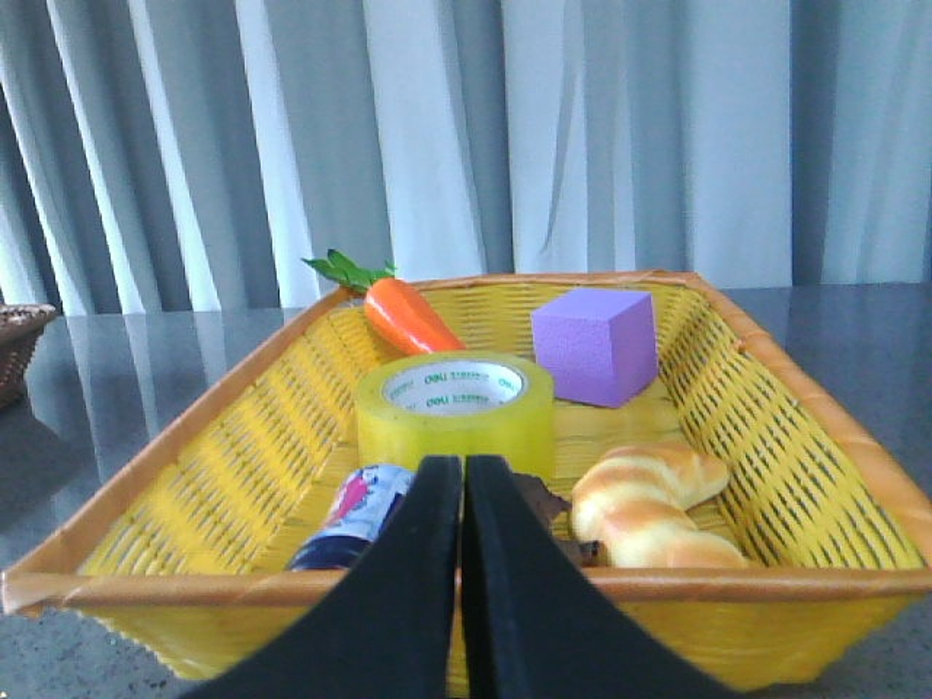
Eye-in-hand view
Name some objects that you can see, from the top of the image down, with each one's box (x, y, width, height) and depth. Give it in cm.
1. white curtain: [0, 0, 932, 315], 80.3 cm
2. orange carrot: [304, 249, 161, 105], 52.5 cm
3. yellow basket: [3, 272, 929, 418], 30.8 cm
4. purple cube: [532, 287, 126, 121], 45.6 cm
5. yellow tape roll: [355, 351, 200, 128], 44.2 cm
6. braided bread: [571, 443, 178, 125], 28.6 cm
7. blue soda can: [287, 463, 127, 108], 28.9 cm

